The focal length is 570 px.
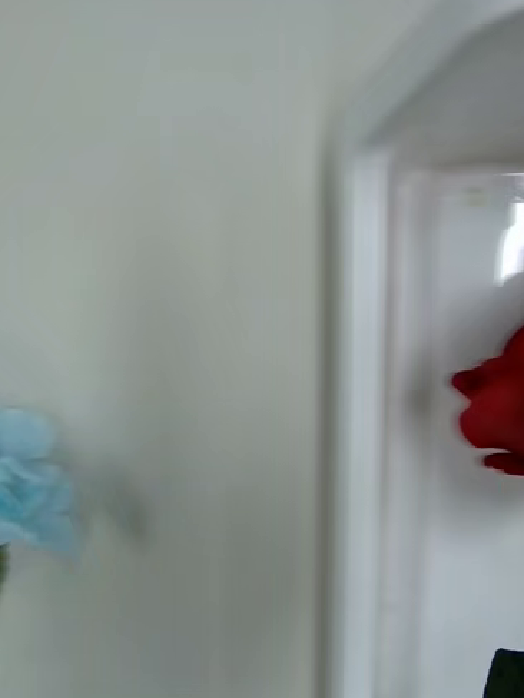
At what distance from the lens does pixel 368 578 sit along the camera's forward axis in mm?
236

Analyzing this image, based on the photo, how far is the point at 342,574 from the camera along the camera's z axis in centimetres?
24.1

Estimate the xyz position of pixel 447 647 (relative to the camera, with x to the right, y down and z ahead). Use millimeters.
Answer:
(83, 134, 248)

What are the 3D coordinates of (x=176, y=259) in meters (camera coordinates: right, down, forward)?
(-0.038, -0.040, 0.254)

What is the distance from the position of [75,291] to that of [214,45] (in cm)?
12.2

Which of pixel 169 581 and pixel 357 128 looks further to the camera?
pixel 169 581

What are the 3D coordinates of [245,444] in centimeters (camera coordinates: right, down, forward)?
(-0.8, 4.4, 25.8)

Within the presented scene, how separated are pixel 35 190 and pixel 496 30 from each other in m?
0.20

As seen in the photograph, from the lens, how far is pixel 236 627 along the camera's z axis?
0.27m

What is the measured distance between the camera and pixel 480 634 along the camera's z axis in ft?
0.80

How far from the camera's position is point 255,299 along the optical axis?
0.25 metres

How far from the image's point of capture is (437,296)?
0.767 feet

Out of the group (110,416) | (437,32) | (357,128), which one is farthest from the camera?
(110,416)

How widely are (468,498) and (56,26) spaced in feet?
0.89

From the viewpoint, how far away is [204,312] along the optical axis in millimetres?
254

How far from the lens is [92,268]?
0.855 ft

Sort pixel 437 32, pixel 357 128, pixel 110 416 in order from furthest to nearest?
pixel 110 416 → pixel 357 128 → pixel 437 32

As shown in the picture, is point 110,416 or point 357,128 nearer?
point 357,128

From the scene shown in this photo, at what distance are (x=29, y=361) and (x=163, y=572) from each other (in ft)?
0.41

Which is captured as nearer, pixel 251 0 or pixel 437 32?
pixel 437 32

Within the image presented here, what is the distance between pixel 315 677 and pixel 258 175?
236 millimetres

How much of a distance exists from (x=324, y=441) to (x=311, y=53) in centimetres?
16.1

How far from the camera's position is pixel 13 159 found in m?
0.26
